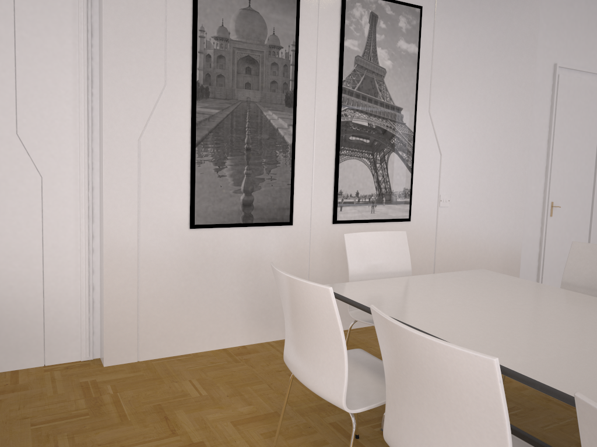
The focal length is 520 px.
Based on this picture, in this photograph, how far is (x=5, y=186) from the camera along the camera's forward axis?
3092mm

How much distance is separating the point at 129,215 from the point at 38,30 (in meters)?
1.22

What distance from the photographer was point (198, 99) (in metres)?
3.42

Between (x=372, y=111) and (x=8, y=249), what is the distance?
2737 millimetres

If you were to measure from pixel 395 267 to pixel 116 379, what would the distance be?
1836 millimetres

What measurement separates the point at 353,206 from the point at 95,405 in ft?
7.51

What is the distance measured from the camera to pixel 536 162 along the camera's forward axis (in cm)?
537

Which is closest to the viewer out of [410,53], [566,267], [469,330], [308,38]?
[469,330]

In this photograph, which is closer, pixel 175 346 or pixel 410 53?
pixel 175 346

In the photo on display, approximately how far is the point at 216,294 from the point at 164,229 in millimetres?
598

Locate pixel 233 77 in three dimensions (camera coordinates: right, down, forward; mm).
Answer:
(-442, -919, 3515)

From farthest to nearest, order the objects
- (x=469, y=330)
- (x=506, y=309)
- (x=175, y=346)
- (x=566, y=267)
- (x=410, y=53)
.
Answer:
(x=410, y=53), (x=175, y=346), (x=566, y=267), (x=506, y=309), (x=469, y=330)

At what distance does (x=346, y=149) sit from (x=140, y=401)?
229 centimetres

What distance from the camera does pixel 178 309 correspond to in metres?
3.51

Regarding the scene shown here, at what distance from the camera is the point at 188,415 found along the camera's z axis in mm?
2730

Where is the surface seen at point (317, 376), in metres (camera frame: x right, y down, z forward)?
(0.07, 0.63, 1.97)

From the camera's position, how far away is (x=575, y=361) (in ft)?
5.66

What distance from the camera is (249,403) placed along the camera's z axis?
2.88m

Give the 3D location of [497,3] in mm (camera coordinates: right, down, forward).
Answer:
(1792, -1889, 4653)

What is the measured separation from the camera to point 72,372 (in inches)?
127

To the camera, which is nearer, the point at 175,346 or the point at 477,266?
the point at 175,346

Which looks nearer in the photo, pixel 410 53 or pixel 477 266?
pixel 410 53

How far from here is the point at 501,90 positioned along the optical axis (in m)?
4.79
